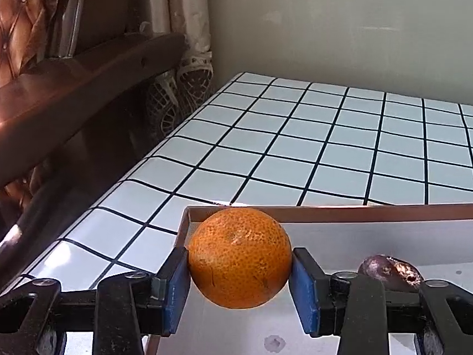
the orange near (239, 251) width, estimated (m): 0.035
farther of the orange near (239, 251) and the dark fruit near (399, 276): dark fruit
line length the orange near (239, 251) to the dark fruit near (399, 276) (m): 0.107
